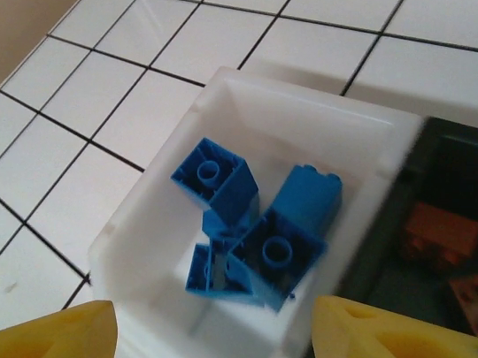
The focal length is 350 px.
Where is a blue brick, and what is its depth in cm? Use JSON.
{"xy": [215, 176], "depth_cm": 19.4}
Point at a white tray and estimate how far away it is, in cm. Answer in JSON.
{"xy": [209, 347], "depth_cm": 22.4}
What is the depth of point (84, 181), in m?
0.329
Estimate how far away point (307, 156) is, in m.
0.234
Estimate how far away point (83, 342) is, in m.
0.072
